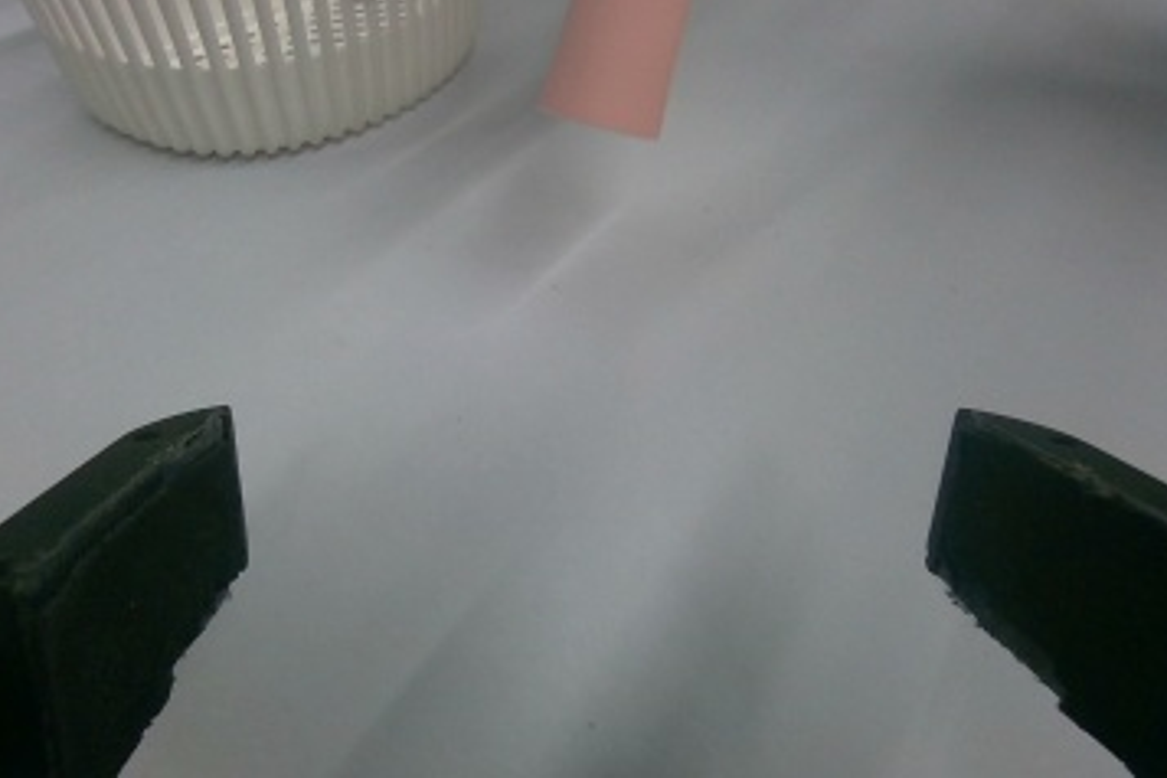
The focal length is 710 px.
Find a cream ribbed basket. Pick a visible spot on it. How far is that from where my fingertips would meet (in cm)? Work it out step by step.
Where the fingertips would meet: pixel (583, 433), depth ≈ 11.4 cm
Cream ribbed basket: pixel (217, 73), depth ≈ 20.1 cm
Forward = object depth - fingertip depth = 20.1 - 11.4 = 8.7 cm
Right of the fingertips ≈ -9.7 cm
Down from the fingertips ≈ -9.7 cm
Distance = √(forward² + right² + down²) = √(8.7² + (-9.7)² + (-9.7)²) = 16.2 cm
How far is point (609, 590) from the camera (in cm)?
14.5
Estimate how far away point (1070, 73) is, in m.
0.296
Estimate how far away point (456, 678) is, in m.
0.132
